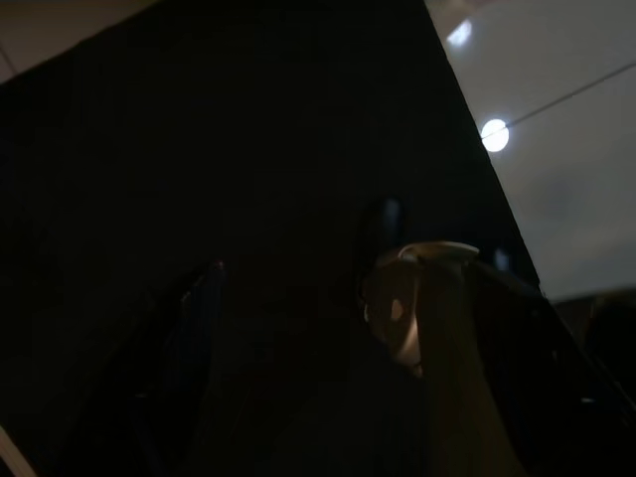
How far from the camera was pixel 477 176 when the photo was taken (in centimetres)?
57.3

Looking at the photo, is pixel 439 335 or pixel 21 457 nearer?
pixel 439 335

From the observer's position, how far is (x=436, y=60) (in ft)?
1.82

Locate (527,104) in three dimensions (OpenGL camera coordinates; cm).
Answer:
(30.2, 19.7, -57.6)

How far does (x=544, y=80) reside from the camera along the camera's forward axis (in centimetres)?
57.2

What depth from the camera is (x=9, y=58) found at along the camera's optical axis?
0.55 metres

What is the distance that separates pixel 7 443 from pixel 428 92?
805mm

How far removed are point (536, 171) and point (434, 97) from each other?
187mm

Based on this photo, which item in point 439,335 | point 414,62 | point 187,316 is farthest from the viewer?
point 414,62

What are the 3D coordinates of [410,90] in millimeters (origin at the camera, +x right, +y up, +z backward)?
(128, 209, -557)

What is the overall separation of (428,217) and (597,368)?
0.52 metres

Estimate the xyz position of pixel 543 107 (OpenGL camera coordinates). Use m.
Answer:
(0.327, 0.193, -0.577)

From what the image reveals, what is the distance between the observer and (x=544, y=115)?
0.58m

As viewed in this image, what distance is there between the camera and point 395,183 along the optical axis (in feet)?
1.85

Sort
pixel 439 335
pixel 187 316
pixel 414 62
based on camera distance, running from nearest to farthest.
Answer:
pixel 187 316 → pixel 439 335 → pixel 414 62

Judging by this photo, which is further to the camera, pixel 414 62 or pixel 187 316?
pixel 414 62

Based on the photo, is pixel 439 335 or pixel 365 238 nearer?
pixel 439 335

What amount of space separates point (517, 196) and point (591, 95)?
0.607 ft

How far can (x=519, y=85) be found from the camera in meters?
0.57

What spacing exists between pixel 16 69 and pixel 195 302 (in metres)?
0.67

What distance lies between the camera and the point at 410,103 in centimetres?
55.8

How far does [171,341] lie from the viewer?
74mm

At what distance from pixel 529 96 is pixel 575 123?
0.08 meters
